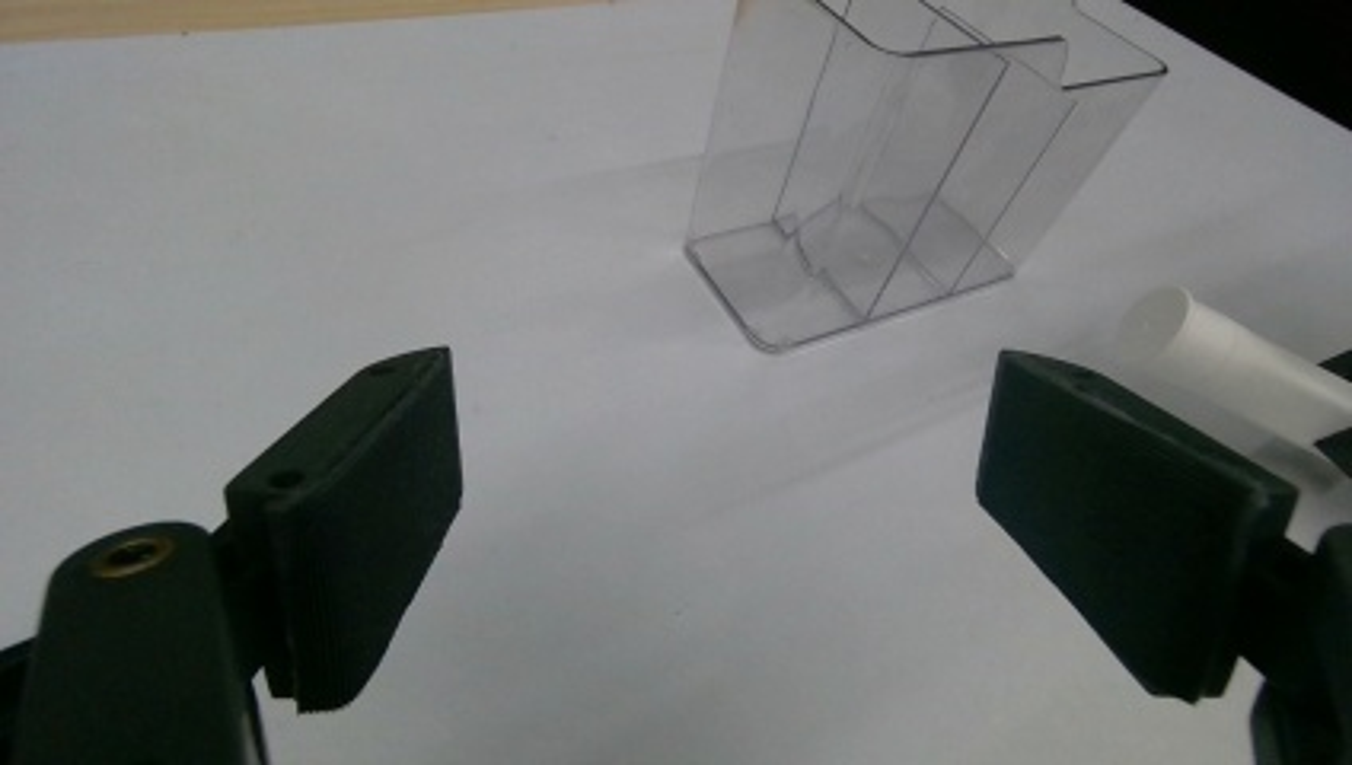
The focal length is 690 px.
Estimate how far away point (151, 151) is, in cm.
24.0
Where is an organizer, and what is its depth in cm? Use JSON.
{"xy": [923, 119], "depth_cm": 16.8}
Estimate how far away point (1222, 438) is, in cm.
24.0
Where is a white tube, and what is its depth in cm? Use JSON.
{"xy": [1181, 342], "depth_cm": 20.1}
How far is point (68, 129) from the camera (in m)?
0.240
